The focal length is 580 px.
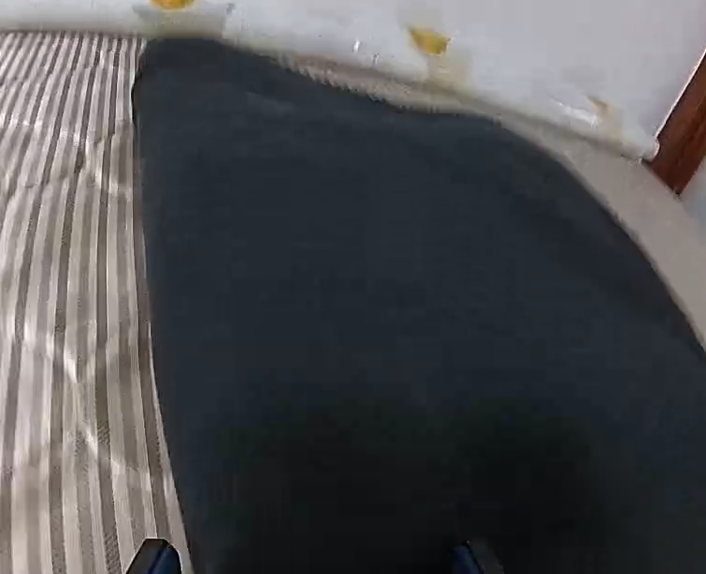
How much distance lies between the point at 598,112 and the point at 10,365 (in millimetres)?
661

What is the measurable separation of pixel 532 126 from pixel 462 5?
5.85 inches

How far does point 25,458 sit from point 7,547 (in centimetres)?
3.0

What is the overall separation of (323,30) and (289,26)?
0.103 feet

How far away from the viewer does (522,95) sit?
57.8 centimetres

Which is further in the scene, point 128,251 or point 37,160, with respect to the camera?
point 37,160

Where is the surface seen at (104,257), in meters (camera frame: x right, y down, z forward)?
(-0.103, -0.016, 0.226)

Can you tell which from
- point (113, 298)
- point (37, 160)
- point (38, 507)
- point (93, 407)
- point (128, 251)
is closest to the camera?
point (38, 507)

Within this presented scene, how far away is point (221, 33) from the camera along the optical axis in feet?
1.451

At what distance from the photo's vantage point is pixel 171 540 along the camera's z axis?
148 millimetres

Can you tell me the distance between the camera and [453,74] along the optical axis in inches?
21.17

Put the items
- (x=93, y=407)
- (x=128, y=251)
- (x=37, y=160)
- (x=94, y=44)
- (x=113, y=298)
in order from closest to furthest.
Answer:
(x=93, y=407)
(x=113, y=298)
(x=128, y=251)
(x=37, y=160)
(x=94, y=44)

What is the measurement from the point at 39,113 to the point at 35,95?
0.091 ft

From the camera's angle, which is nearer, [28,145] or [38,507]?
[38,507]

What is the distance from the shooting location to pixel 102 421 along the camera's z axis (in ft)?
0.554

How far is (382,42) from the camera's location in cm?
50.7

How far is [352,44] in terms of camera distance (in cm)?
49.3

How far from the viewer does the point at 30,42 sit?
37.2cm

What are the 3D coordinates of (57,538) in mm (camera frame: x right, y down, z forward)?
(-83, 68, 135)

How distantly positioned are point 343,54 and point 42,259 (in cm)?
36.2

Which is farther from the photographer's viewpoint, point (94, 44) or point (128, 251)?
point (94, 44)

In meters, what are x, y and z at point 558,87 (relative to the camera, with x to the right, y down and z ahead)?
(0.237, -0.239, 0.614)

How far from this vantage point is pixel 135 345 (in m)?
0.197
